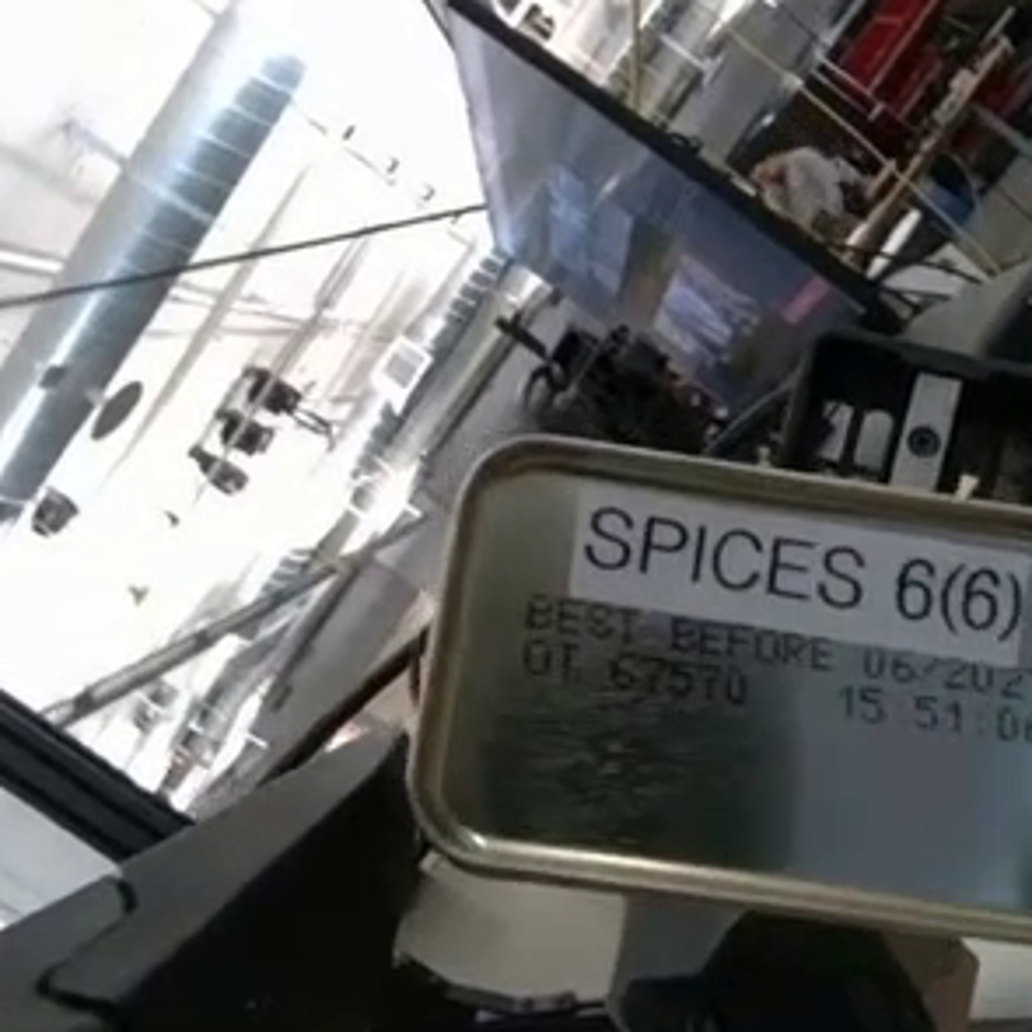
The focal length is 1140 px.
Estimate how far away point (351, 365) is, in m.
4.54
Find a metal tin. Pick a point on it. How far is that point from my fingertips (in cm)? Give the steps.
Where the fingertips would meet: at (754, 790), depth ≈ 10.9 cm
Metal tin: at (918, 820), depth ≈ 7.7 cm
Ahead = object depth - fingertip depth = 7.7 - 10.9 = -3.2 cm
Right of the fingertips ≈ 0.8 cm
Down from the fingertips ≈ -0.3 cm
Distance = sqrt(ahead^2 + right^2 + down^2) = sqrt((-3.2)^2 + 0.8^2 + (-0.3)^2) = 3.3 cm
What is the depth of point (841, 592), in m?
0.08
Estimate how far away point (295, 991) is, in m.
0.08
